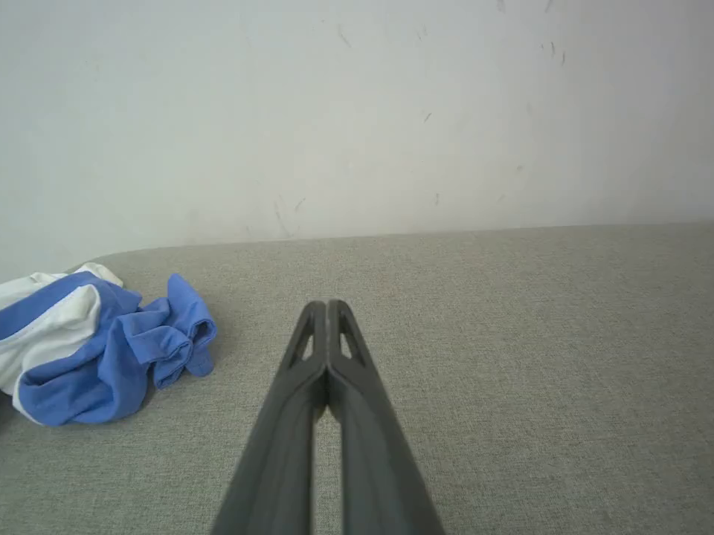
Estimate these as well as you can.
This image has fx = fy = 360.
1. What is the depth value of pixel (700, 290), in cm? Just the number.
35.3
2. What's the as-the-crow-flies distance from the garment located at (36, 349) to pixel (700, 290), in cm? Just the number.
57.5
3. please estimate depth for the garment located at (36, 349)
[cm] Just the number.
24.2
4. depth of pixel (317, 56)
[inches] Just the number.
19.4
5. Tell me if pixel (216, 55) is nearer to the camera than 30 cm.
no
